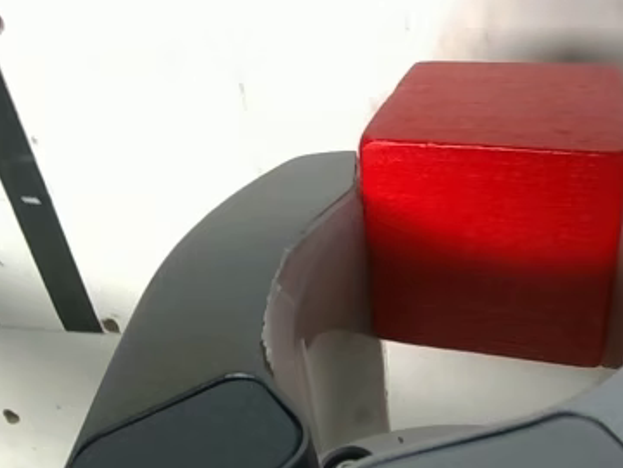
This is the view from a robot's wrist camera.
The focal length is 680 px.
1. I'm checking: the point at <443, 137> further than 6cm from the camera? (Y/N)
Y
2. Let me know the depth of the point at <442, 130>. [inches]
I'd say 4.1in.
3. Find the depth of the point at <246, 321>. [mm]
Roughly 82mm.
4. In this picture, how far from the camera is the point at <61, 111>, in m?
About 0.255m from the camera.
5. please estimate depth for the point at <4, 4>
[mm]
That's 238mm.
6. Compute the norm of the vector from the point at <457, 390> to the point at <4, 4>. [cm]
About 22.2cm apart.
